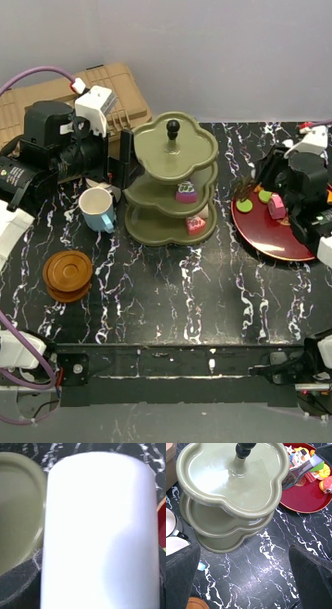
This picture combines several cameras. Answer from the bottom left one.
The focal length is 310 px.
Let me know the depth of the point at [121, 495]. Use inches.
It's about 3.5in away.
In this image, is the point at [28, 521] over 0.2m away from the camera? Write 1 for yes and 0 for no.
1
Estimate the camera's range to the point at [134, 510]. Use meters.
Close to 0.090m.
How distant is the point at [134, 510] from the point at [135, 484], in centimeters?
Estimated: 0.9cm.
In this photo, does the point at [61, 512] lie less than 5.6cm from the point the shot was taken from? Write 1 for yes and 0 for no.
0
